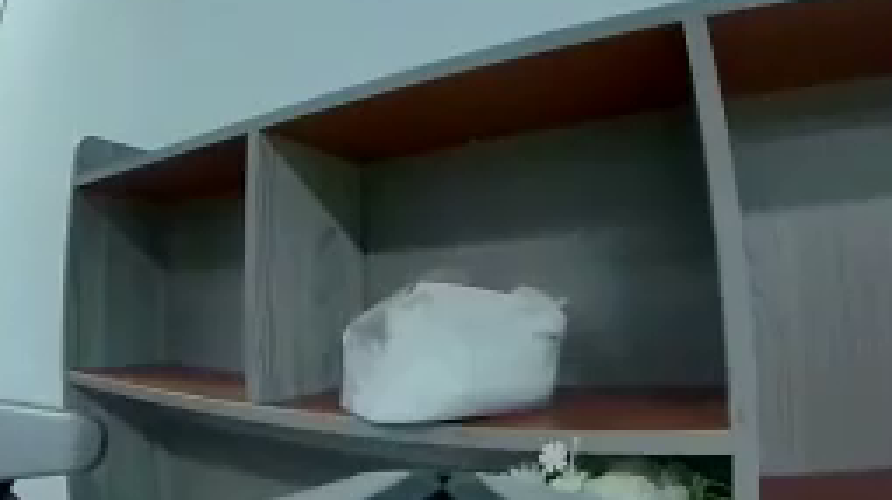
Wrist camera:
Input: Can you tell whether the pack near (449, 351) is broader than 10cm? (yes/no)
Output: No
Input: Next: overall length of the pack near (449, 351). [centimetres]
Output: ~12.8cm
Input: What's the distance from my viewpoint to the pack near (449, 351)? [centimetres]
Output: ~29.0cm
